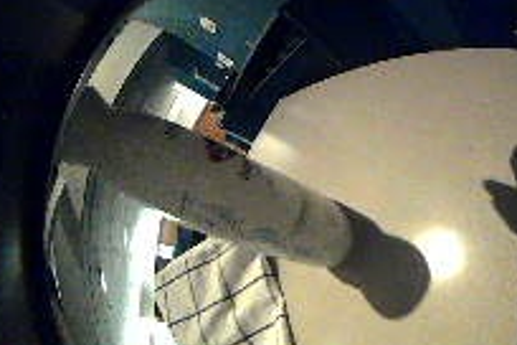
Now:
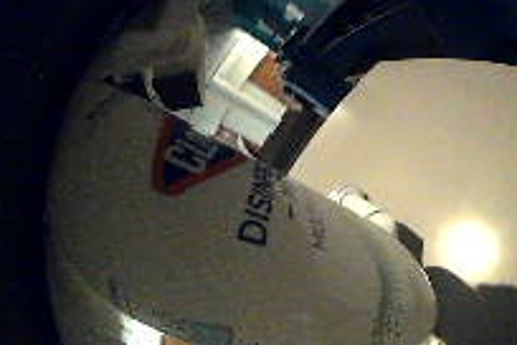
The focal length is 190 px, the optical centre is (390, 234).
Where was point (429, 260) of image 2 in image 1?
hidden
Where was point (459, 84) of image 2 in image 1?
[312, 100]
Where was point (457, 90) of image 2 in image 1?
[309, 105]
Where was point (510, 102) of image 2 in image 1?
[335, 99]
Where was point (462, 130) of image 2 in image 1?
[303, 135]
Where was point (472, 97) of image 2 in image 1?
[315, 107]
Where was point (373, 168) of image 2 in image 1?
hidden
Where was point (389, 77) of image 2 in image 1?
[280, 109]
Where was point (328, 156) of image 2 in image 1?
hidden
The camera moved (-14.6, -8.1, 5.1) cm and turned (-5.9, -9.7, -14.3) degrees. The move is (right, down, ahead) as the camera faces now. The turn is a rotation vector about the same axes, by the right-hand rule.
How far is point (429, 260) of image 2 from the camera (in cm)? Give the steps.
Same point in image 1: hidden, so can't triangulate
Depth ≈ 20.2 cm
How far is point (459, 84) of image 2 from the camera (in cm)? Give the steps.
Same point in image 1: (312, 100)
Lens distortion: too large to triangulate
Depth ≈ 25.5 cm
